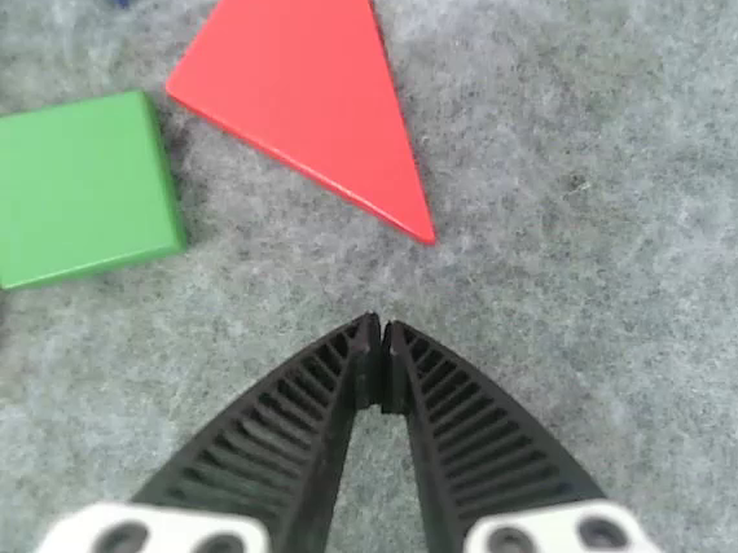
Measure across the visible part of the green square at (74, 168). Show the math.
Actual span ≈ 3.5 cm
Endpoints: (62, 105), (95, 270)
Span in pixels = √((95 - 62)² + (270 - 105)²) = 168 px
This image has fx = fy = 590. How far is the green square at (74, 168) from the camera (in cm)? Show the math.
Depth = focal length × actual span / span in pixels = 590 × 3.5 / 168 = 12.3 cm
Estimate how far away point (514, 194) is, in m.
0.14
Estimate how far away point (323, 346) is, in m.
0.11
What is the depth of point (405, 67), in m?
0.14
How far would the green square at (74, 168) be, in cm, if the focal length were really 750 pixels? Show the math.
Depth = focal length × actual span / span in pixels = 750 × 3.5 / 168 = 15.6 cm
